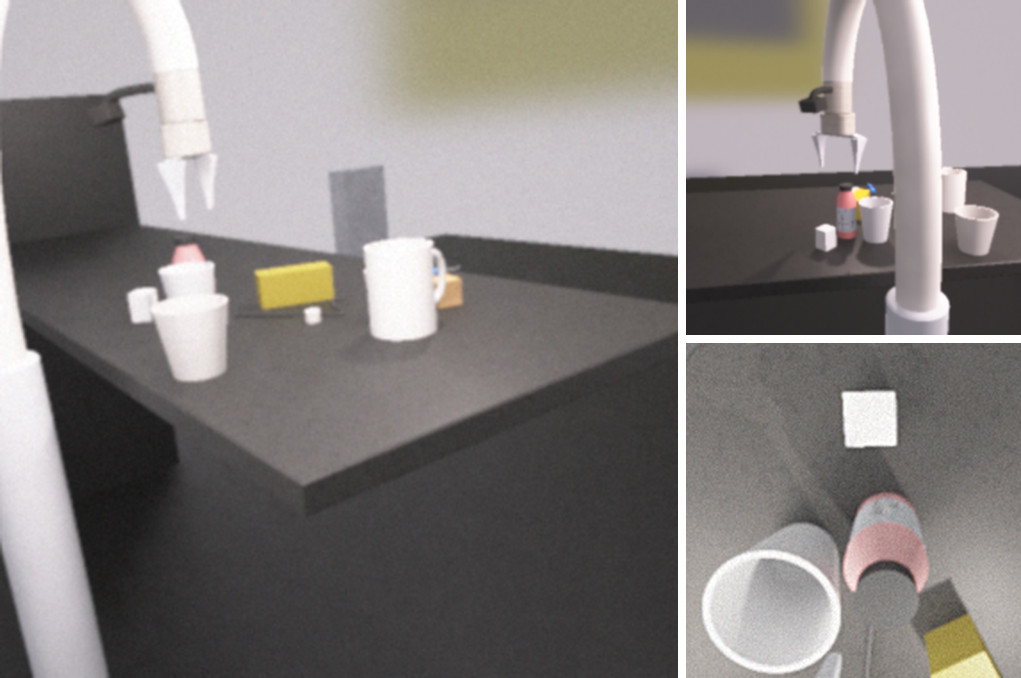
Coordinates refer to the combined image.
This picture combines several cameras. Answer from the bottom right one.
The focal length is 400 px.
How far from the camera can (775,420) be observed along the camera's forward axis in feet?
0.930

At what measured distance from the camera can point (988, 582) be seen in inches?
11.87

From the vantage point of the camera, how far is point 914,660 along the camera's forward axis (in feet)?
1.067

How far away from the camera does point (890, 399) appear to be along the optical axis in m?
0.230

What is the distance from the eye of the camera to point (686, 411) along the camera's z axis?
0.288 metres

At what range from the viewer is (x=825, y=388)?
27.5 centimetres

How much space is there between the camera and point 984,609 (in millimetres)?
308

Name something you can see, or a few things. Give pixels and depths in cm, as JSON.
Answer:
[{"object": "bottle", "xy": [886, 562], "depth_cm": 18.5}, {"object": "block", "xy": [870, 418], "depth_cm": 23.4}, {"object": "cup", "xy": [777, 600], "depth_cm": 28.9}]

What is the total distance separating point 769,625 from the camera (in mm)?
266
